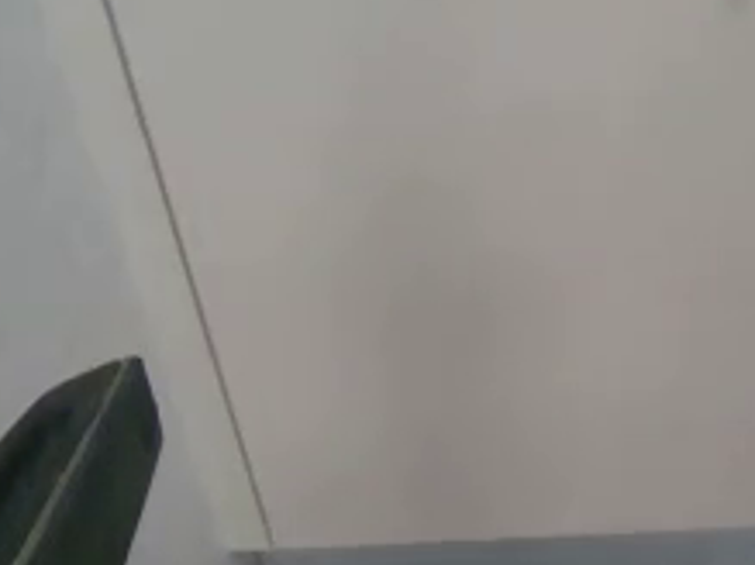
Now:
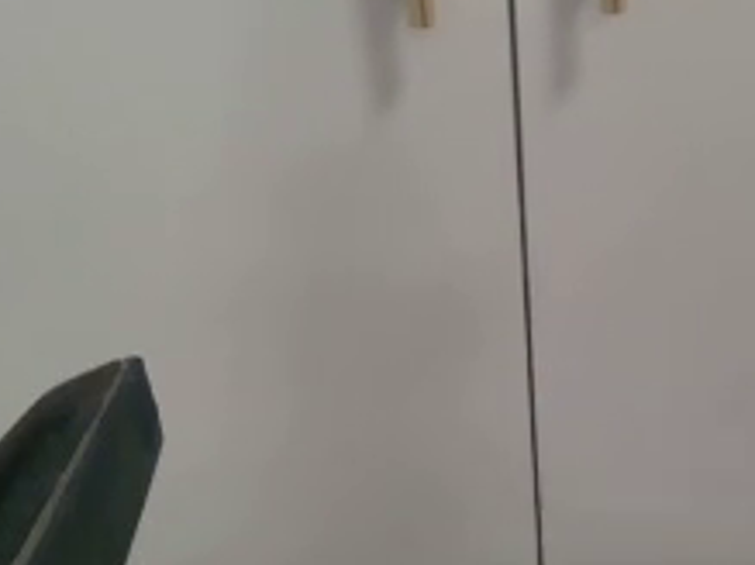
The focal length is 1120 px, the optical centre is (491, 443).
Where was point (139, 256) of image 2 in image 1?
[515, 125]
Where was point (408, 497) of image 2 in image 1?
[699, 369]
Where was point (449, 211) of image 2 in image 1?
out of view
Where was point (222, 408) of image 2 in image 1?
[555, 272]
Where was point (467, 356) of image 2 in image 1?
out of view
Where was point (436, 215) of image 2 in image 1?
out of view
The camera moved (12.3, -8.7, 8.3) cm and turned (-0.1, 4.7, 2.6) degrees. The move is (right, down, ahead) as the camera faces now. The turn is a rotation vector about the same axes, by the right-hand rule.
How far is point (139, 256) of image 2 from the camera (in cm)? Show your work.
Same point in image 1: (515, 125)
Lens distortion: small
With the camera's turn undone = (515, 125) rotated by (0.1, -4.7, -2.6) degrees = (409, 124)
Parallax in x = 409 - 139 = 270 px
Pixels from centre = 409 - 491 = -82 px
Depth = (focal length × move right - pixels from centre × move ahead) / parallax = (1120 × 12.3 - (-82) × 8.3) / 270 = (13776 - (-680.6)) / 270 = 14456.6 / 270 = 53.5 cm
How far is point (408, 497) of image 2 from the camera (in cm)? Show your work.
Same point in image 1: (699, 369)
Lens distortion: small
With the camera's turn undone = (699, 369) rotated by (0.1, -4.7, -2.6) degrees = (602, 361)
Parallax in x = 602 - 408 = 194 px
Pixels from centre = 602 - 491 = 111 px
Depth = (focal length × move right - pixels from centre × move ahead) / parallax = (1120 × 12.3 - 111 × 8.3) / 194 = (13776 - 921.3) / 194 = 12854.7 / 194 = 66.3 cm
